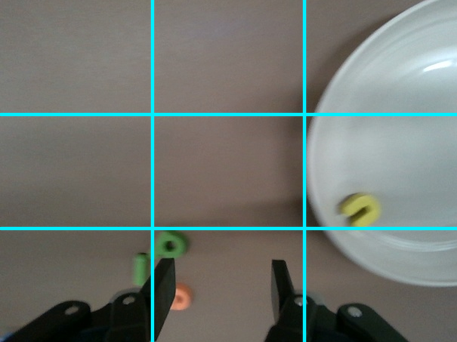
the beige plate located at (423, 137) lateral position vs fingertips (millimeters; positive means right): 138
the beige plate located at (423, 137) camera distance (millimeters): 205
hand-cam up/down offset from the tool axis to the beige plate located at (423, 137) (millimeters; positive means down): -76
